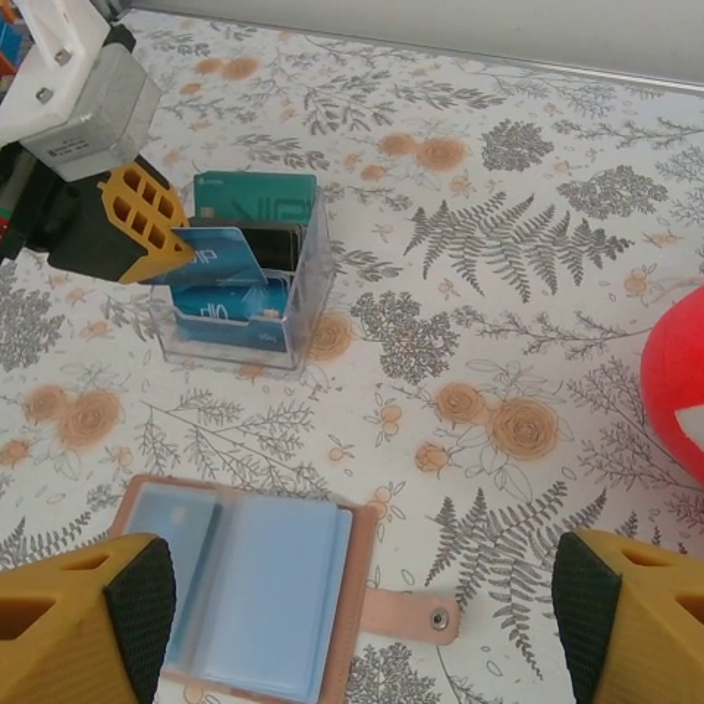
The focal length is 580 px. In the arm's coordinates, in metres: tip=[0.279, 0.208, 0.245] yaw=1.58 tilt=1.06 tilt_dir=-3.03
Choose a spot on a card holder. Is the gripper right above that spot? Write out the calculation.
Card holder: at (257, 587)
Spot straight below the gripper: (450, 675)
Gap right in the picture ≈ -0.098 m
Gap up in the picture ≈ 0.042 m
Picture right, in the arm's axes = (cos(yaw), sin(yaw)) = (cos(1.58), sin(1.58)) = (-0.009, 1.000)
Picture up, in the arm's axes = (-sin(yaw), cos(yaw)) = (-1.000, -0.009)
Move = gap right × picture right + gap up × picture up = -0.098 × (-0.009, 1.000) + 0.042 × (-1.000, -0.009) = (-0.041, -0.098) m
New position = tip + move = (0.279, 0.208) + (-0.041, -0.098) = (0.238, 0.110) m
Length of the move = √((-0.041)² + (-0.098)²) = 0.106 m
Lined up (within 0.02 m)? 0.106 ≥ 0.02, so no
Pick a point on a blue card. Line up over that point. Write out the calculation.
Blue card: at (225, 258)
Spot straight below the gripper: (450, 675)
Gap right in the picture ≈ -0.106 m
Gap up in the picture ≈ 0.209 m
Picture right, in the arm's axes = (cos(yaw), sin(yaw)) = (cos(1.58), sin(1.58)) = (-0.009, 1.000)
Picture up, in the arm's axes = (-sin(yaw), cos(yaw)) = (-1.000, -0.009)
Move = gap right × picture right + gap up × picture up = -0.106 × (-0.009, 1.000) + 0.209 × (-1.000, -0.009) = (-0.208, -0.108) m
New position = tip + move = (0.279, 0.208) + (-0.208, -0.108) = (0.071, 0.100) m
Length of the move = √((-0.208)² + (-0.108)²) = 0.234 m
Already lined up (within 0.02 m)? 0.234 ≥ 0.02, so no
